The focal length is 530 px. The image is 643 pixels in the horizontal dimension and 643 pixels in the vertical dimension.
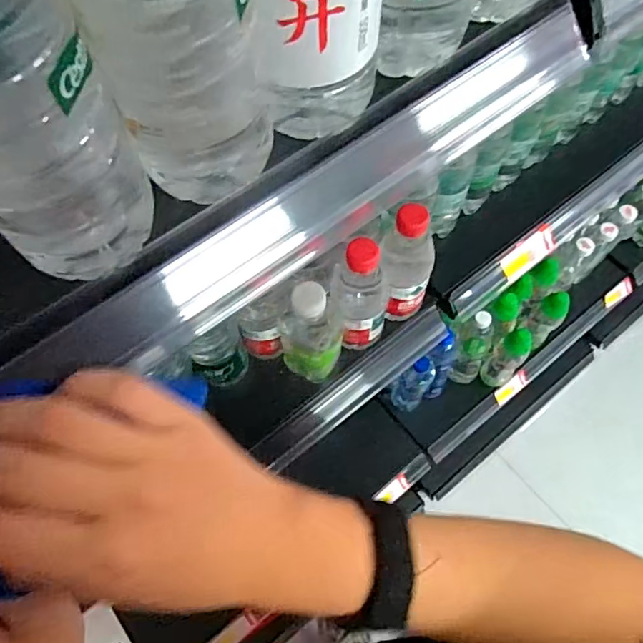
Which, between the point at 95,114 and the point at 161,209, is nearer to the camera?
the point at 95,114

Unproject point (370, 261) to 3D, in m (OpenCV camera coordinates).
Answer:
(0.047, -0.057, 0.507)

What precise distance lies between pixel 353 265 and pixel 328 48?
0.955 feet

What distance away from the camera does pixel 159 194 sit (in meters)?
0.242

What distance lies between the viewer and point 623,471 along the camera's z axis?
183.3 centimetres

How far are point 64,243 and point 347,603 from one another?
8.35 inches

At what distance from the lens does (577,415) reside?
1.860 meters

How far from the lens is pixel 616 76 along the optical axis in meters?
0.704

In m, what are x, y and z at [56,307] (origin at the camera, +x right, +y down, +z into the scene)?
(-0.116, -0.006, 0.231)

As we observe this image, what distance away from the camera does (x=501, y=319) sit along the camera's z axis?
1.049 m

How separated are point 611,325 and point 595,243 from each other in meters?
0.397

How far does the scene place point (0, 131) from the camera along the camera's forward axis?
18.5 centimetres

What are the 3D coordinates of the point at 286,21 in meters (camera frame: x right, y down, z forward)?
(-0.014, -0.116, 0.208)

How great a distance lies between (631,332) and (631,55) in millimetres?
1311

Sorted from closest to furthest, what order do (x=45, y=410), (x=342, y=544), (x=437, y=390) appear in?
(x=45, y=410), (x=342, y=544), (x=437, y=390)

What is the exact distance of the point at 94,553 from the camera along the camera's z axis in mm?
190

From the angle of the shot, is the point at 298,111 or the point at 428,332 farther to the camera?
the point at 428,332

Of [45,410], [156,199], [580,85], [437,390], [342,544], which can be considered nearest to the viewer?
[45,410]

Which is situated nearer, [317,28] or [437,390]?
[317,28]

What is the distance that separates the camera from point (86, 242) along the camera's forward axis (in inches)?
8.86

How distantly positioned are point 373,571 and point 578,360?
143.0 cm

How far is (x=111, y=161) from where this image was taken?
0.222 metres

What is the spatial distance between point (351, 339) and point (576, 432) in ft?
5.107
